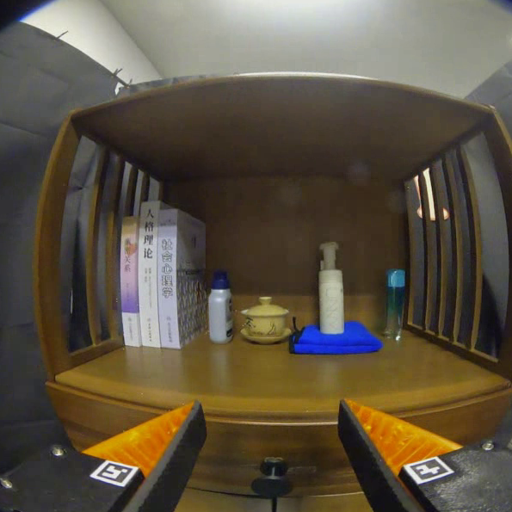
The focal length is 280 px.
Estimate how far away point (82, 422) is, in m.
0.239
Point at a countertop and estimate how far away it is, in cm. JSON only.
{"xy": [278, 379], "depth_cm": 31.8}
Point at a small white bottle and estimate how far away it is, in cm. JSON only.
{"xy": [221, 309], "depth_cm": 45.2}
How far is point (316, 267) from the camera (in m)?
0.560
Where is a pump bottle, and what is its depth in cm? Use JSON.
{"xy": [330, 291], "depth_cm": 47.7}
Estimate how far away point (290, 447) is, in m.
0.226
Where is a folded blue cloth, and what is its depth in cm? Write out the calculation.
Position in the image: (336, 340)
Edges: (289, 341), (373, 335)
Span in pixels = √((373 − 289)² + (341 − 335)²) = 84 px
Real span ≈ 13.3 cm
Depth = focal length × real span ÷ span in pixels = 280 × 13.3 ÷ 84 = 44.3 cm
